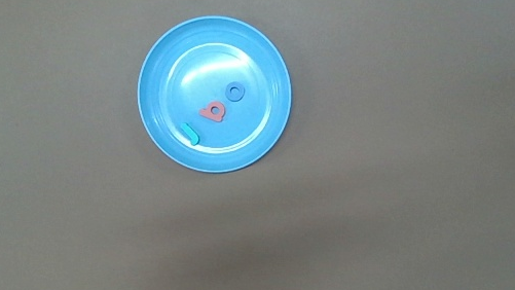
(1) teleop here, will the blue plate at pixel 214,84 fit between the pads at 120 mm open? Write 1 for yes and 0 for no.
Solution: 0
